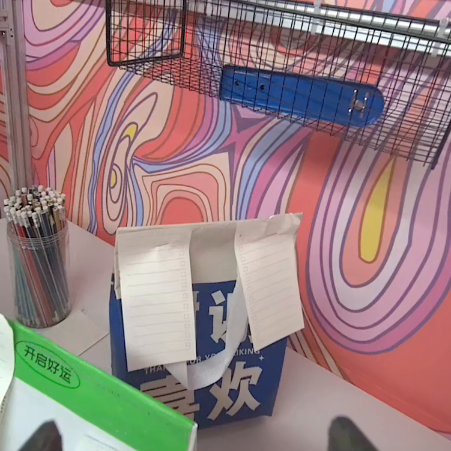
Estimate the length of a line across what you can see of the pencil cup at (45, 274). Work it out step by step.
Real size ~ 7.2 cm
Edge pixels: (13, 276), (65, 274)
Size in the image = sqrt((65 - 13)**2 + (276 - 274)**2) = 52 px
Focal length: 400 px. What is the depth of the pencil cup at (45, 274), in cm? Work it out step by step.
Depth = focal length * real size / size in the image = 400 * 7.2 / 52 = 55.4 cm
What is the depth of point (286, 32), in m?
0.53
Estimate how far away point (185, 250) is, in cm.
39.7
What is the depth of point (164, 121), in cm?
70.1
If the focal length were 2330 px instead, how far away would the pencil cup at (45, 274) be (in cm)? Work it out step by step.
Depth = focal length * real size / size in the image = 2330 * 7.2 / 52 = 322.6 cm
